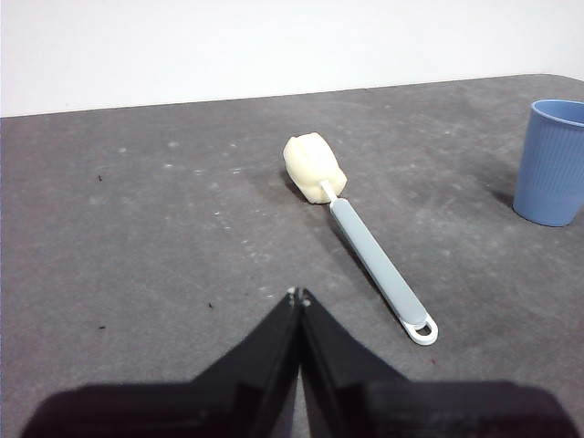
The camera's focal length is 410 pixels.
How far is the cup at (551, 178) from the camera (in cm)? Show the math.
Physical span ~ 12.8 cm
Edges: (545, 225), (563, 100)
Span in the image = sqrt((563 - 545)**2 + (225 - 100)**2) = 126 px
Distance from the camera = focal length * physical span / span in the image = 410 * 12.8 / 126 = 41.7 cm
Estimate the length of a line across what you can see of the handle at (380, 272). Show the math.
Physical span ~ 1.9 cm
Edges: (373, 277), (393, 264)
Span in the image = sqrt((393 - 373)**2 + (277 - 264)**2) = 24 px
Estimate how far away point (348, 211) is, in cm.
38.1
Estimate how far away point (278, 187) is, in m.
0.474
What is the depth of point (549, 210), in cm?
40.7
